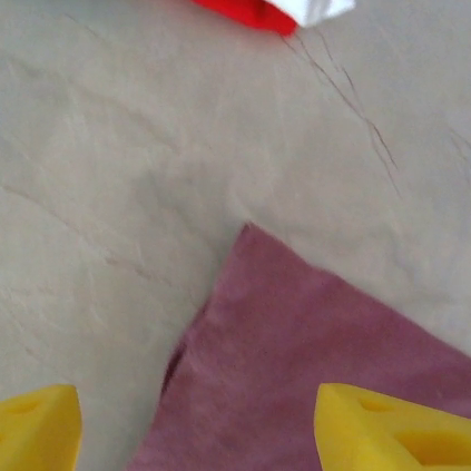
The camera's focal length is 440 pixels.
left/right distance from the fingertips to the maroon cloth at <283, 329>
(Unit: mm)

It's 27 millimetres to the right.

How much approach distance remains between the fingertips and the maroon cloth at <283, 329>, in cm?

About 4.2 centimetres along the axis.

